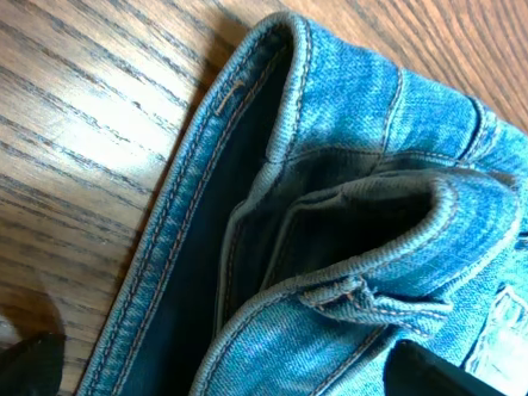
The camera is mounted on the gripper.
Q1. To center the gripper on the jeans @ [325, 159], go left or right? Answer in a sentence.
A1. To bring the tool in line with the jeans, nudge it right.

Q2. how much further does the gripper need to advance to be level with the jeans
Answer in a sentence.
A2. In the pointing direction, the distance still to close between the jaws and the jeans is 20 mm.

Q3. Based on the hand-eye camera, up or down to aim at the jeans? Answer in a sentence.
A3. For the jaws to point directly at the jeans, the camera frame direction is up.

